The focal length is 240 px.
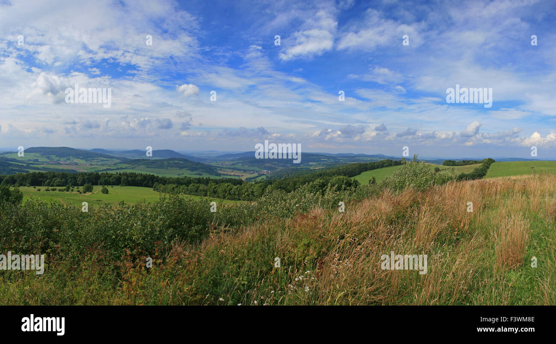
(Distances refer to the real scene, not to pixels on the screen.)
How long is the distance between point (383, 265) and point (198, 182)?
36572 millimetres

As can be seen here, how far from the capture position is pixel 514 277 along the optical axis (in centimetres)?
354

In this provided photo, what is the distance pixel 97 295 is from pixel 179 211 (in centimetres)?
363

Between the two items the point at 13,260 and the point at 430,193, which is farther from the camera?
the point at 430,193

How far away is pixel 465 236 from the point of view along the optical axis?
5.16 metres

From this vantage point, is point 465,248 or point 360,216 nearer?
point 465,248

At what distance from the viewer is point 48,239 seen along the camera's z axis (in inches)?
253

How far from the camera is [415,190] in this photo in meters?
8.88

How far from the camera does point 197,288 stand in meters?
3.28

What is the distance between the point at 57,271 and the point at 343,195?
27.7ft

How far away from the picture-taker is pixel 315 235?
4.60 meters

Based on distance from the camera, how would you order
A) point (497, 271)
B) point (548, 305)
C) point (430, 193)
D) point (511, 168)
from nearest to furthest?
1. point (548, 305)
2. point (497, 271)
3. point (430, 193)
4. point (511, 168)

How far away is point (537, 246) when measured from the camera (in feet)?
14.3

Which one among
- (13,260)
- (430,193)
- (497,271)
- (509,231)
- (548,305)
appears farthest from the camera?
(430,193)

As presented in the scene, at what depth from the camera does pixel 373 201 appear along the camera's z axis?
292 inches

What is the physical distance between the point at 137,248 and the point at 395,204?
6.39m

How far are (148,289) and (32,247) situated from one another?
515cm

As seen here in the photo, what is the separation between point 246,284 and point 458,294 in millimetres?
2835

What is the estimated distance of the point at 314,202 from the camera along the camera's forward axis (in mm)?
8922

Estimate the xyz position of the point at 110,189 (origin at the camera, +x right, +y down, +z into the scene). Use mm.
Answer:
(-16868, 1723, 24375)

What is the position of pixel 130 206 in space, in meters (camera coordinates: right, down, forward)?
(-4.31, 1.00, 7.05)

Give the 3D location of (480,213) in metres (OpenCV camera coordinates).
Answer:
(5.30, 1.09, 6.34)

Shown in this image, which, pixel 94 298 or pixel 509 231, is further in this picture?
pixel 509 231
